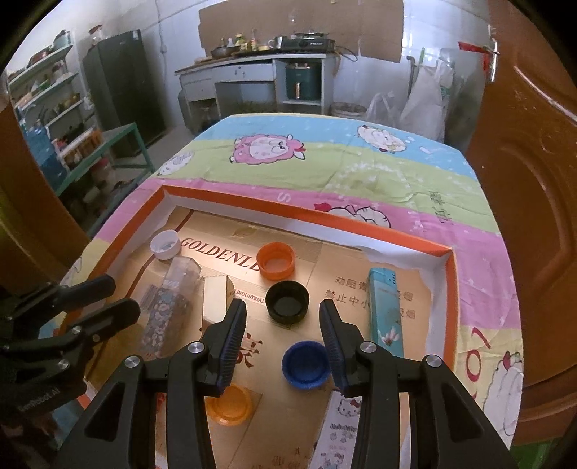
> In this picture, how far from the camera is the black cap at [287, 297]? Roughly is fine.
15 centimeters.
> how wide the black cap at [287, 297] is? Roughly is fine.
3 centimeters.
> For my depth test, please say which of the orange cap at [275, 258] and the blue cap at [305, 362] is the farther object.
The orange cap.
